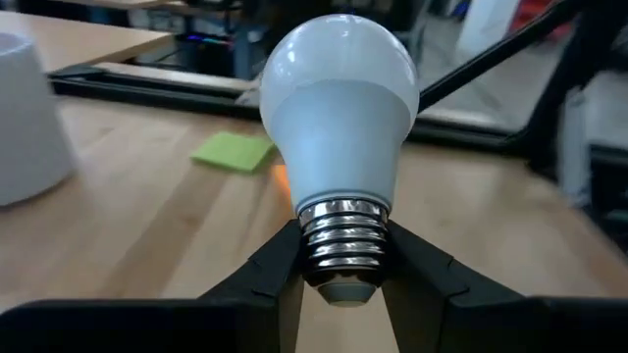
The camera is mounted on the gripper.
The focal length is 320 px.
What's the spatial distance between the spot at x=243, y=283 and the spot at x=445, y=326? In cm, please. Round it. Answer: Approximately 4 centimeters
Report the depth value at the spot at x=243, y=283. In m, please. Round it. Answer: Approximately 0.06 meters
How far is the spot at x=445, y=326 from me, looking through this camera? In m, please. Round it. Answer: Approximately 0.06 meters
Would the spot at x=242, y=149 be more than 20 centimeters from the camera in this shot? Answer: Yes
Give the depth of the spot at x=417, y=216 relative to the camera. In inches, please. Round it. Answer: Approximately 13 inches
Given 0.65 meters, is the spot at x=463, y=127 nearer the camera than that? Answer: Yes
